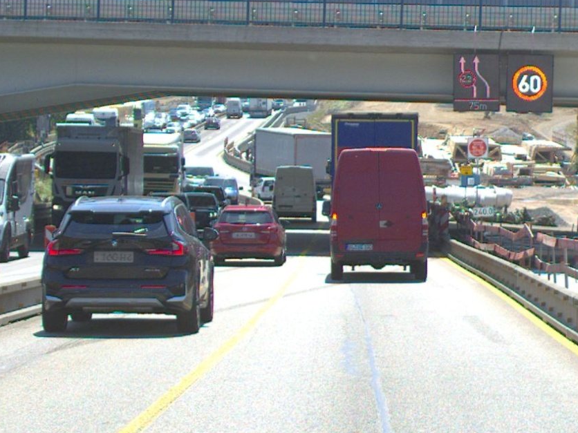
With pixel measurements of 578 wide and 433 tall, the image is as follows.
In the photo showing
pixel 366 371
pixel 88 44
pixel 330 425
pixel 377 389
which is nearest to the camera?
pixel 330 425

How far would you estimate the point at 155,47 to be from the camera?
7241 centimetres

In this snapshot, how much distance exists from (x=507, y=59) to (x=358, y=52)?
5.04 m

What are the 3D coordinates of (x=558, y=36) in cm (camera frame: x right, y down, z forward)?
(771, -513, 6752)

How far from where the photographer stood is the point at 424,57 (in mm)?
70236

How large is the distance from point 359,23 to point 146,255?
4569cm

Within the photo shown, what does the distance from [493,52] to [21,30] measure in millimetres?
14522

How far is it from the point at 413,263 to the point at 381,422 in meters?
29.5

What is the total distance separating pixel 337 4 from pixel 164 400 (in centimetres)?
5444

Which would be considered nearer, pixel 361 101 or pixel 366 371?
pixel 366 371

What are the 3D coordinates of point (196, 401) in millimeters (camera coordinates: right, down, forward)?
(-719, 1431, 18482)

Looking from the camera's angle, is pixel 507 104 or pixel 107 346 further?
pixel 507 104

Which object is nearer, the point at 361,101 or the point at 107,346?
the point at 107,346

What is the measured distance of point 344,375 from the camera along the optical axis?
69.5 feet

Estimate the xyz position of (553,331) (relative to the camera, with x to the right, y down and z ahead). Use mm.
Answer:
(3204, 1381, 28579)

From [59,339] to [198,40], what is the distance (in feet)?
147

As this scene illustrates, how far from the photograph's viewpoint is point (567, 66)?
222ft

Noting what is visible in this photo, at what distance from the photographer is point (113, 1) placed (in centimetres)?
7417

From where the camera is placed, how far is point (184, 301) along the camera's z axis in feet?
87.9

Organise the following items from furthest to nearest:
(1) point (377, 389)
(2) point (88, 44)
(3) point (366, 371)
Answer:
(2) point (88, 44) → (3) point (366, 371) → (1) point (377, 389)

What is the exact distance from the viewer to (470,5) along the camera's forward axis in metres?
71.2

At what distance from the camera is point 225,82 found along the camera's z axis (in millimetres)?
71944

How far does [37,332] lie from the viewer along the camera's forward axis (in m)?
28.0
